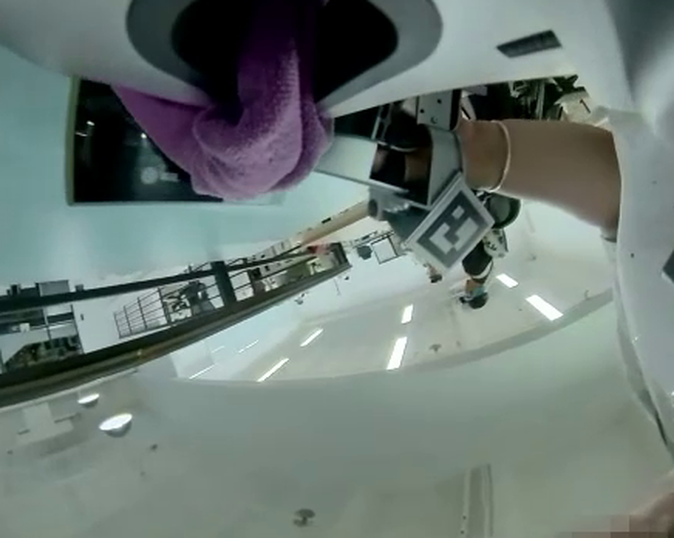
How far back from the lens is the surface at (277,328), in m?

5.64m

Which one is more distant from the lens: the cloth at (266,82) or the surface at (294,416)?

the surface at (294,416)

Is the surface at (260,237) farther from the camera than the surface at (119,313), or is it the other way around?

the surface at (119,313)

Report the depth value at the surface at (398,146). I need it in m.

0.16m

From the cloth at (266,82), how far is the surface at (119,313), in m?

6.81m

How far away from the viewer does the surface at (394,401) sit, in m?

2.36m

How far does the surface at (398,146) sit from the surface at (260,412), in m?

3.54m

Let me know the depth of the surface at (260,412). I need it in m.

2.86m

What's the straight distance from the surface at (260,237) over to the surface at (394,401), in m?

2.38m

